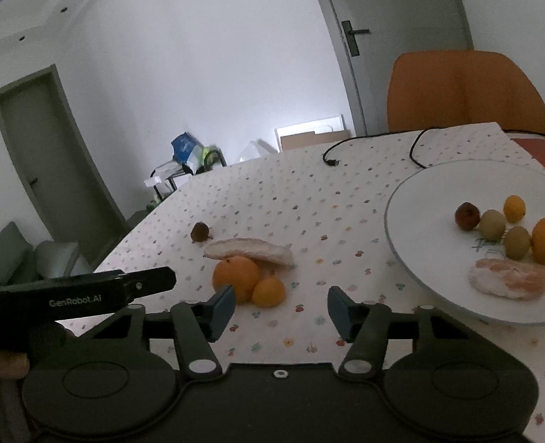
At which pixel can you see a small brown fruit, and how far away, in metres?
(200,232), 0.327 metres

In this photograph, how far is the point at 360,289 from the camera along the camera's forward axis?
0.190 meters

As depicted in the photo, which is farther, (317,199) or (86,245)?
(86,245)

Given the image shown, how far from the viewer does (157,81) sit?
1.726 metres

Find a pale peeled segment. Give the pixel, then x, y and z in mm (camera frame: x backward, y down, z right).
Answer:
[250,252], at (-233, 27, -19)

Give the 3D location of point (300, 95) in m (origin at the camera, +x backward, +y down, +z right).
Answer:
(-1.526, -0.791, 0.171)

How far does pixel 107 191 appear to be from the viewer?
7.554 ft

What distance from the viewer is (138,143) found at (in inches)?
83.11

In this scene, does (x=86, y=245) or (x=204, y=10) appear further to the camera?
(x=86, y=245)

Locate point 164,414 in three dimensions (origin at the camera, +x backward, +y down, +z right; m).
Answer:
(-0.039, 0.037, -0.022)

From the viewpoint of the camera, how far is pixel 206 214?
15.68 inches

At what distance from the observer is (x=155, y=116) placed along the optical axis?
191.3cm

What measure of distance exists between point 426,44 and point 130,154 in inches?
99.09

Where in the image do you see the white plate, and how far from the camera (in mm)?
(429, 191), 219 mm

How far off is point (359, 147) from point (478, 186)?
9.59 inches

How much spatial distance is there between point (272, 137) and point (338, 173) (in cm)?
146.6

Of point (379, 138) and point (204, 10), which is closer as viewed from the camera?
point (379, 138)

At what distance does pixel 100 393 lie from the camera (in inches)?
1.52

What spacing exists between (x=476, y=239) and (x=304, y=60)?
1564 millimetres

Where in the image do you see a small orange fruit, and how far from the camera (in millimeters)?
(269, 292), 200 millimeters

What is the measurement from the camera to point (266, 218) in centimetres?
32.8
